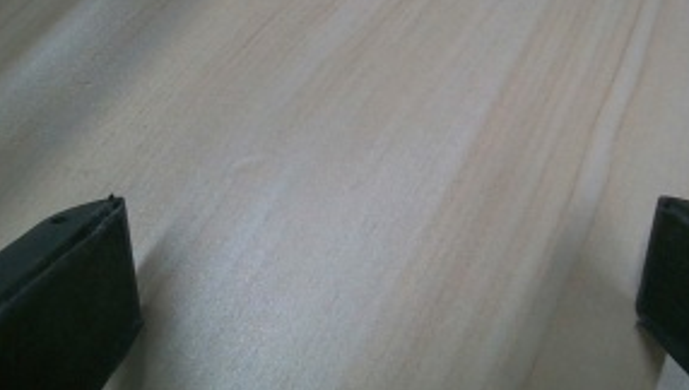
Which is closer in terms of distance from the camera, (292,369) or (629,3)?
(292,369)

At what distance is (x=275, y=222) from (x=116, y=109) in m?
0.055

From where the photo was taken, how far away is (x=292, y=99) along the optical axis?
5.16 inches

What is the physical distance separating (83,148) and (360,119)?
7.0 cm

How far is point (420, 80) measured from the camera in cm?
13.3

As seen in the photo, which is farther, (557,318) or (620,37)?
(620,37)

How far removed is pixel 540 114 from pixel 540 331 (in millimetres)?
54

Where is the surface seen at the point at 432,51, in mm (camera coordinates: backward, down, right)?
(-136, -38, 23)

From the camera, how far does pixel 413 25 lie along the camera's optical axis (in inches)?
5.53

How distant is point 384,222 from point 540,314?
0.037 metres

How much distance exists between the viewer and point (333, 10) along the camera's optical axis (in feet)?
0.472

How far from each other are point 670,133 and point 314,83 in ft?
0.273

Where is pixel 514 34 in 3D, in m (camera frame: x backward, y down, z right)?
(-0.139, -0.043, 0.045)

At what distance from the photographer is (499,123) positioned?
0.127 m

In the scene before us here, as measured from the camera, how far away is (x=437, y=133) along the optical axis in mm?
126

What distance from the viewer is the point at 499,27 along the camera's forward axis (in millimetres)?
140

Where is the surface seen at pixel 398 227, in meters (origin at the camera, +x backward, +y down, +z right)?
(-0.116, 0.007, 0.012)

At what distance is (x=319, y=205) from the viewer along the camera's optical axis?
118 millimetres

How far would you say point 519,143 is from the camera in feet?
0.408

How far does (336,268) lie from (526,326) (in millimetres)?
40

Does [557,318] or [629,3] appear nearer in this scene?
[557,318]
